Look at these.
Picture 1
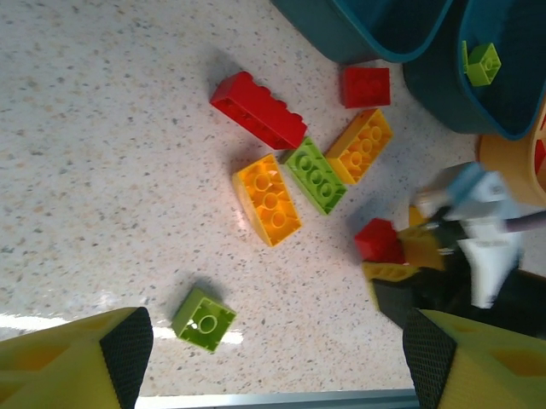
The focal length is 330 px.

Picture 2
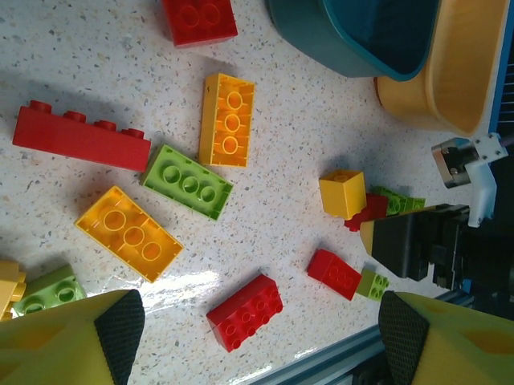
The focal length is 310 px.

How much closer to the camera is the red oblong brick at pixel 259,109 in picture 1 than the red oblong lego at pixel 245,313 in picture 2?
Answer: 3.8 cm.
